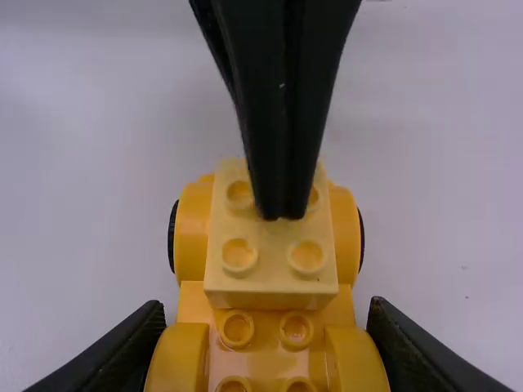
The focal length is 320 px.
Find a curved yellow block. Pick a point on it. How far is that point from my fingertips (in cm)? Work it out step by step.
Where the fingertips would meet: at (264, 317), depth ≈ 9.5 cm
Curved yellow block: at (176, 367), depth ≈ 7.1 cm
Forward = object depth - fingertip depth = 7.1 - 9.5 = -2.4 cm
Right of the fingertips ≈ -2.0 cm
Down from the fingertips ≈ 0.3 cm
Straight-line distance = √(forward² + right² + down²) = √((-2.4)² + (-2.0)² + 0.3²) = 3.1 cm
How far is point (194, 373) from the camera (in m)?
0.071
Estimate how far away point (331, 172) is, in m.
0.146
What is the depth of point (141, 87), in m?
0.177
